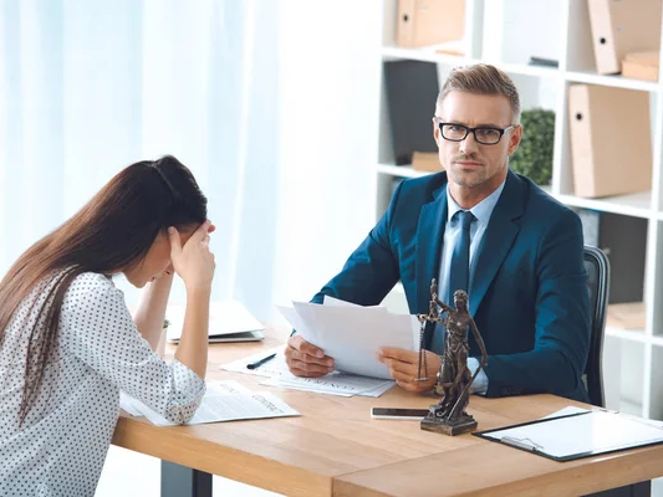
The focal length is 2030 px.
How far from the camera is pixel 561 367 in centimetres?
376

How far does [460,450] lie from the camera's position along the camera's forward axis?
3188mm

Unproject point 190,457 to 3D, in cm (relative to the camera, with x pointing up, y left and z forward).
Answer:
(-34, 23, 325)

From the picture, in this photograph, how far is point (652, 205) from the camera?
5716mm

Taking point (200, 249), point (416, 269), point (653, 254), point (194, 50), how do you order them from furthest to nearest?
1. point (194, 50)
2. point (653, 254)
3. point (416, 269)
4. point (200, 249)

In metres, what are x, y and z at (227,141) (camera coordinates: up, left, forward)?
(0.38, 0.37, 7.11)

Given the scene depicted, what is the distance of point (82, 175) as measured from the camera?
6.30 meters

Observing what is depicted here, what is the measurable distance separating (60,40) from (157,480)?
135 centimetres

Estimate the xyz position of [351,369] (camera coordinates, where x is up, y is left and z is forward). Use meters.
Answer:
(-0.23, -0.04, 3.85)

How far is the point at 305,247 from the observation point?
7564 millimetres

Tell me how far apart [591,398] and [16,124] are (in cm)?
240

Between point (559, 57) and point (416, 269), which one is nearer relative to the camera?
point (416, 269)

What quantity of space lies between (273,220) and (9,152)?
1.66 m

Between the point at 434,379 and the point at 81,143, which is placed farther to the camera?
the point at 81,143

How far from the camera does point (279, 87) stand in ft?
24.1

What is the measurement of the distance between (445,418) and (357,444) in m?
0.19

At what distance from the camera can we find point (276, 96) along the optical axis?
7.32 m

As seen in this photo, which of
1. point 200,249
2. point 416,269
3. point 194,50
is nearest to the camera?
point 200,249

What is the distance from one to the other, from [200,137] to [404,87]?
0.77 meters

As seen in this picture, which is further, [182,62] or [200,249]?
[182,62]

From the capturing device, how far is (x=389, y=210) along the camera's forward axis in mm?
4403

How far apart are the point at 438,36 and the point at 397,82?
0.20 meters

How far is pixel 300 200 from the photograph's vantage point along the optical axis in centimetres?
753
